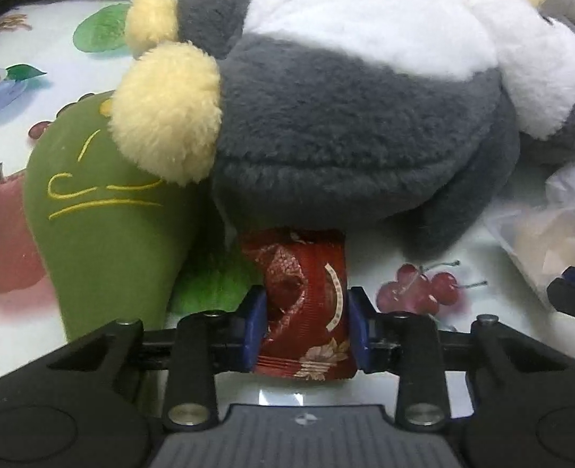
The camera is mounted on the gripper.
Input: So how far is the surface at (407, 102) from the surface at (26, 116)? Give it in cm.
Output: about 25.7 centimeters
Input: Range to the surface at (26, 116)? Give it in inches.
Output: about 9.2 inches
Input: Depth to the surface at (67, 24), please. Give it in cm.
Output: about 29.8 centimeters
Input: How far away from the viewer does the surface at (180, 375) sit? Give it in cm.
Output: about 7.8 centimeters
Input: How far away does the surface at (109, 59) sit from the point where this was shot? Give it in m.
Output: about 0.273 meters
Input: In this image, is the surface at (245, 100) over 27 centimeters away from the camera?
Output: no
